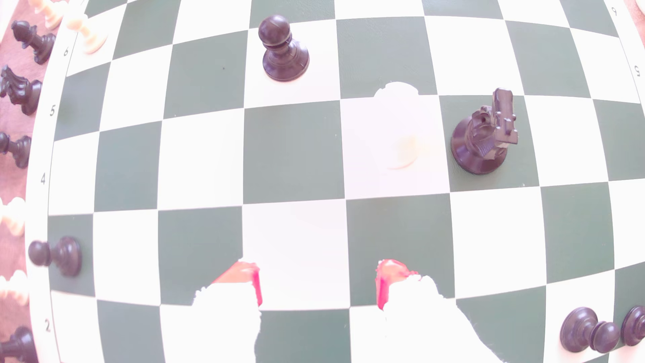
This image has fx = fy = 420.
**Compute the depth of point (482,215) in camera coordinates. Answer in inches.**
From the viewpoint of this photo, point (482,215) is 5.5 in away.

**what is distance of point (143,192) to the camera
Answer in inches.**
Along the camera's viewing axis, point (143,192) is 6.0 in out.

**distance camera point (510,192)
Answer in inches.**
The camera is separated from point (510,192) by 5.6 in.

**Find the depth of point (502,277). Answer in inches.**
From where the picture was taken, point (502,277) is about 5.4 in away.

**Report the depth value at point (280,106). Answer in inches.**
Point (280,106) appears at a camera distance of 6.0 in.

**Please tell me the depth of point (565,23) as seen from the camera. Answer in inches.**
Along the camera's viewing axis, point (565,23) is 6.0 in out.

**How far away from the viewer does point (311,53) sit in inches?**
The scene depth at point (311,53) is 6.2 in.

**need distance point (280,106) to point (143,192)
Answer in inches.**
A straight line from point (280,106) to point (143,192) would be 2.6 in long.

